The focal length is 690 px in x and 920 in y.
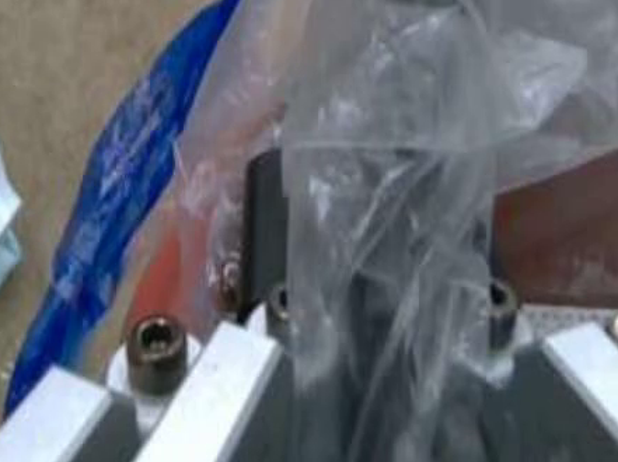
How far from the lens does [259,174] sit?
0.12 m

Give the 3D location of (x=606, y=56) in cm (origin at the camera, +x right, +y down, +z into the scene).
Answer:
(5.1, -2.3, 11.7)

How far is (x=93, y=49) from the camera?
620mm

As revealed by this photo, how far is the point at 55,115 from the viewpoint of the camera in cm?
57.0

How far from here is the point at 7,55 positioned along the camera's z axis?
0.58 m

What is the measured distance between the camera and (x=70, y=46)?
2.007 ft

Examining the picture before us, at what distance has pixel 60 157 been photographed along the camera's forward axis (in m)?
0.55

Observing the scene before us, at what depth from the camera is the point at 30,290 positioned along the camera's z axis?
0.49 meters

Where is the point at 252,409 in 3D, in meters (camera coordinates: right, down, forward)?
(-0.006, 0.015, 0.080)

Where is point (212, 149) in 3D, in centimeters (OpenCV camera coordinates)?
(-1.9, -1.2, 13.3)

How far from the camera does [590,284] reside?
0.23 metres

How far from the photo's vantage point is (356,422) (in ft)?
0.32
